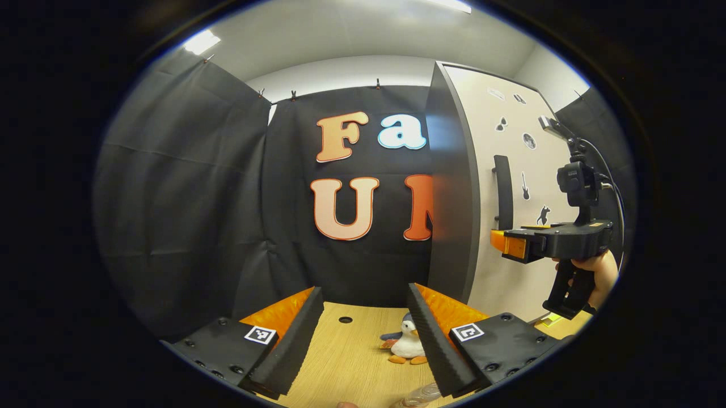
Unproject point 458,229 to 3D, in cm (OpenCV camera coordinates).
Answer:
(20.9, 5.6, 35.1)

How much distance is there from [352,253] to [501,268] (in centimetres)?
60.9

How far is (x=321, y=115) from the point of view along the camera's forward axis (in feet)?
2.802

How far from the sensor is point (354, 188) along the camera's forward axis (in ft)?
2.562

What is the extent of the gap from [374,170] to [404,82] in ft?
2.323

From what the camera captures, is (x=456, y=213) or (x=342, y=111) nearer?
(x=456, y=213)

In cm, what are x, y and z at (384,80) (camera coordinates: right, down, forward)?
(14.3, -87.6, 84.9)

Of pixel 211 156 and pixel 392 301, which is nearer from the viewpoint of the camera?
pixel 211 156

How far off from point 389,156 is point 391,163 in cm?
3.8

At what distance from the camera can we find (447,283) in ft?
1.234

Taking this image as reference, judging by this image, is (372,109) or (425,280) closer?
(425,280)

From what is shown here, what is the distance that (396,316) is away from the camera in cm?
63.6

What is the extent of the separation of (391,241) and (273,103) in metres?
1.134

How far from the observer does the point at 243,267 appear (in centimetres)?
63.3

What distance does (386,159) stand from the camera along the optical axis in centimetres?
77.0

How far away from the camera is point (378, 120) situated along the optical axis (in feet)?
2.642

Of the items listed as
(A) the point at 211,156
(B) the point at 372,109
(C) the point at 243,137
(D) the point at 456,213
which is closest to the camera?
(D) the point at 456,213

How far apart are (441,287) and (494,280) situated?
189mm

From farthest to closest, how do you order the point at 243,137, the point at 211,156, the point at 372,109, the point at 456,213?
the point at 372,109, the point at 243,137, the point at 211,156, the point at 456,213

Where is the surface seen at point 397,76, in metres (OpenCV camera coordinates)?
(0.228, -0.925, 0.841)

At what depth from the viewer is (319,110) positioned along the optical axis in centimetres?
86.0

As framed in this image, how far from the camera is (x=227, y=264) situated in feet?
1.827

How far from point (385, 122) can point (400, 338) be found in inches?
38.60
